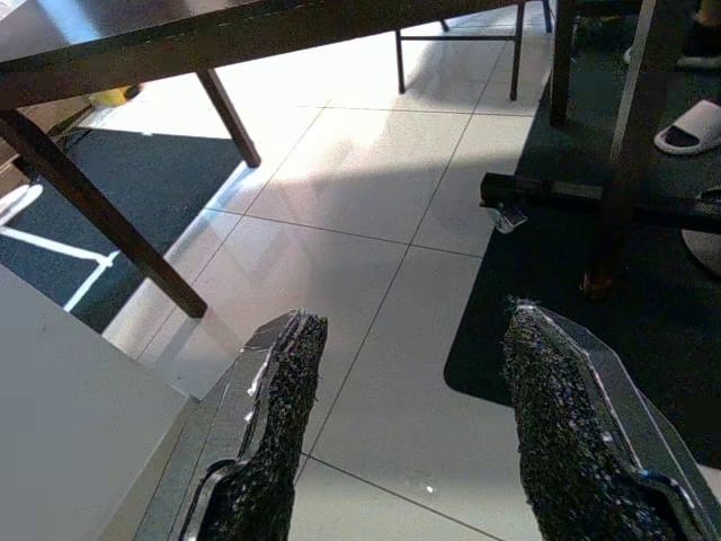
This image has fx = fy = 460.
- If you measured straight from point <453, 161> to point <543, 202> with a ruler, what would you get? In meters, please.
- 0.347 meters.
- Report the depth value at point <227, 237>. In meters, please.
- 1.247 meters.
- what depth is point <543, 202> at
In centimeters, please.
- 93.2 centimeters.
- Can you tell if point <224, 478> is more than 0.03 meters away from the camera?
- Yes.
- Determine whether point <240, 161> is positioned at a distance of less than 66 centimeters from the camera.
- No.
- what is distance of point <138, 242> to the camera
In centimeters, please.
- 93.3 centimeters.
